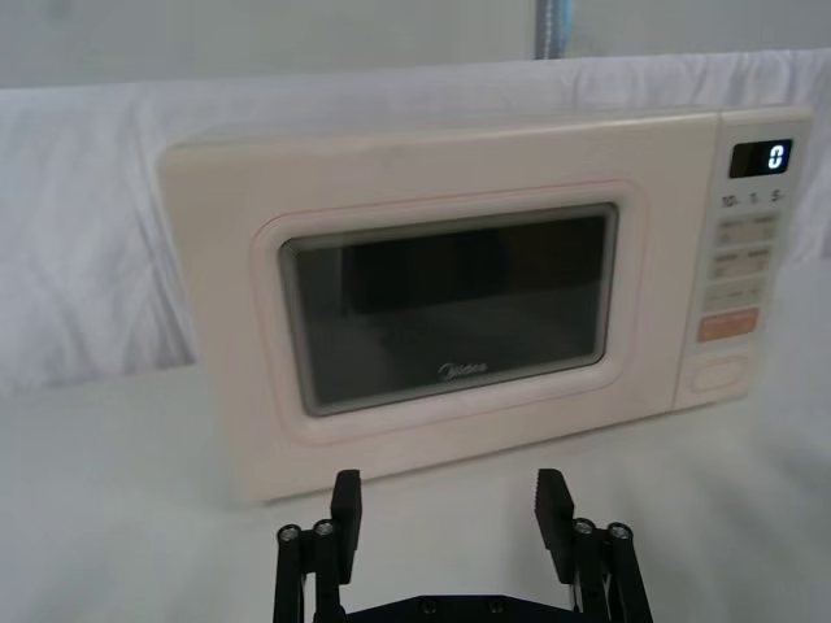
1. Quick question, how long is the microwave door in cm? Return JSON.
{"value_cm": 22.5}
